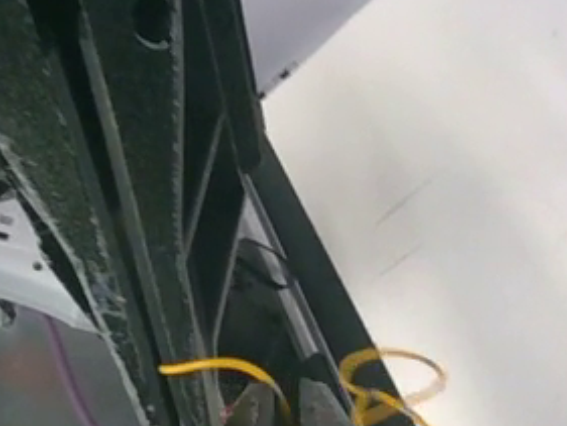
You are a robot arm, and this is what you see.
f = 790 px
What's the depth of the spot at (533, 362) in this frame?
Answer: ~441 millimetres
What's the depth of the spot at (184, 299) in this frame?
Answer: ~146 millimetres
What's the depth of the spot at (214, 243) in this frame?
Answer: ~185 millimetres
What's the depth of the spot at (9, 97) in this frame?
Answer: ~142 millimetres
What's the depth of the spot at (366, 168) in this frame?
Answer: ~604 millimetres
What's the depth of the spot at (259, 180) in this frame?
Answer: ~681 millimetres
